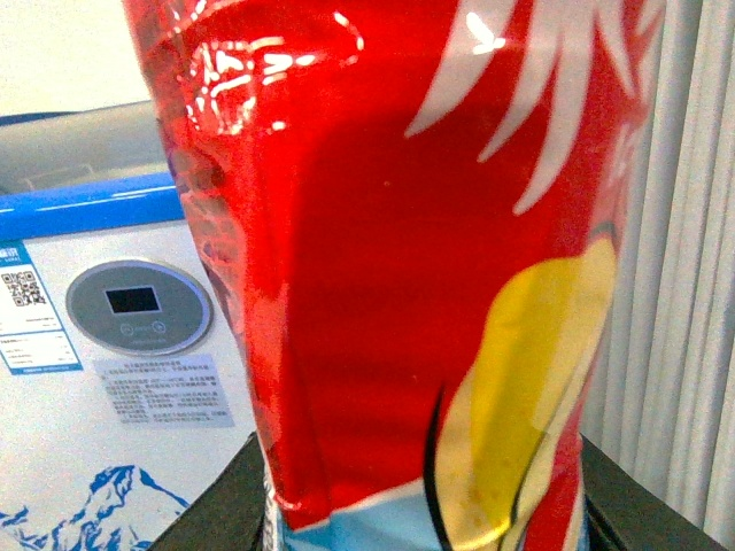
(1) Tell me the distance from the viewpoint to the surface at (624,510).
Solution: about 6.5 centimeters
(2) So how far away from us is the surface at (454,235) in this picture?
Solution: about 6.2 centimeters
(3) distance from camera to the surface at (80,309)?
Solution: about 29.5 centimeters
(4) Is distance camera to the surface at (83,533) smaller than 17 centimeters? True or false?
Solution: false
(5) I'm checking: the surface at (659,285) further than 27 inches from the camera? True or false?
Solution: false
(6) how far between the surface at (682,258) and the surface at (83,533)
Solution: about 61.2 centimeters
